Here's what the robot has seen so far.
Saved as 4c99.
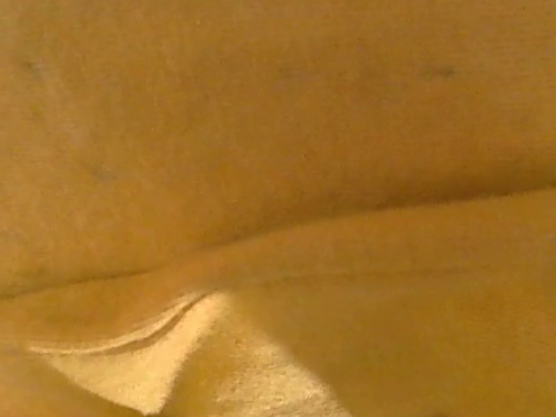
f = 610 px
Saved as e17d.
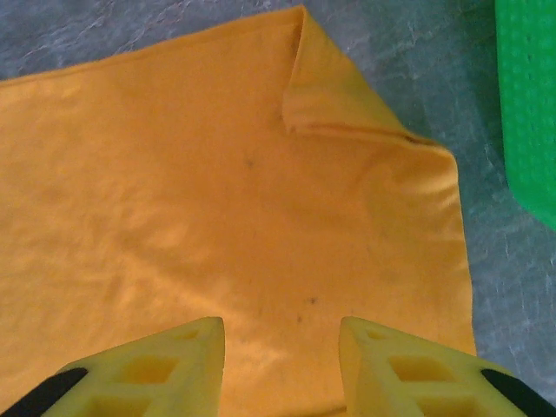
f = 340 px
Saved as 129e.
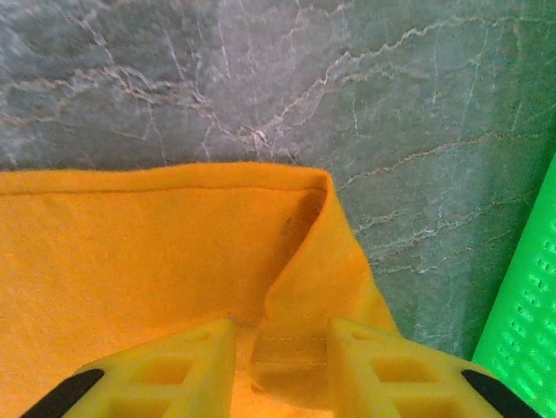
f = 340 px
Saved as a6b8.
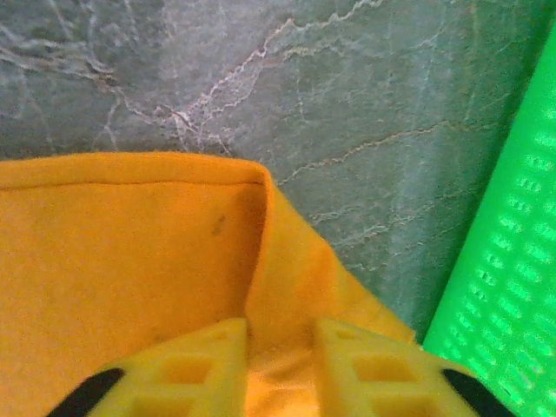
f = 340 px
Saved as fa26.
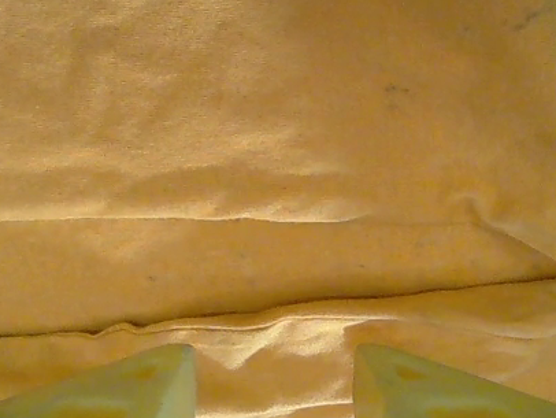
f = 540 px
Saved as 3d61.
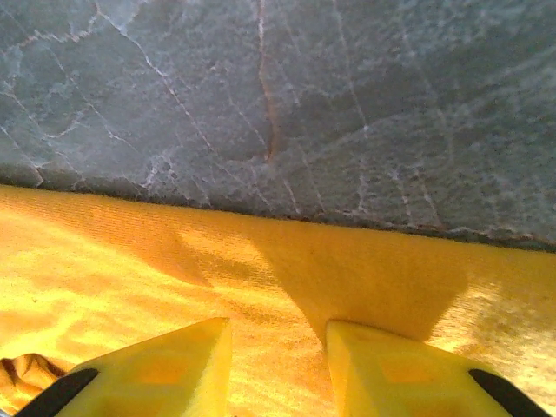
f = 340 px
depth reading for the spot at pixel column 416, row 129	5.6 cm
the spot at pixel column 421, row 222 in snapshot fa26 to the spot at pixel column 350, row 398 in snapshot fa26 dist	8.3 cm
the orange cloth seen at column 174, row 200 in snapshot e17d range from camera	19.7 cm
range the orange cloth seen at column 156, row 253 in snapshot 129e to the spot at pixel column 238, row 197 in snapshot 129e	2.5 cm
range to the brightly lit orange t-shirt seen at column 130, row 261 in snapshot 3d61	9.8 cm
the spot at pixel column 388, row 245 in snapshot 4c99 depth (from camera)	7.0 cm
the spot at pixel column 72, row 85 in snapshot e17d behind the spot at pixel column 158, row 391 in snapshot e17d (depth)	12.5 cm
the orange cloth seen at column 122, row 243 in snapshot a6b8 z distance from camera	7.3 cm
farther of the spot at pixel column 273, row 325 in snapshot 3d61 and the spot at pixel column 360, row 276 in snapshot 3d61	The spot at pixel column 273, row 325 in snapshot 3d61
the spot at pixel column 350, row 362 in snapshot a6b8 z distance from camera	6.7 cm
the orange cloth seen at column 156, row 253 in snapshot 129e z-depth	8.7 cm
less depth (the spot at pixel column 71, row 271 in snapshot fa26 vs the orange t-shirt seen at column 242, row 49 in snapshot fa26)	The orange t-shirt seen at column 242, row 49 in snapshot fa26
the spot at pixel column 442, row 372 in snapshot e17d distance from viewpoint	6.6 cm
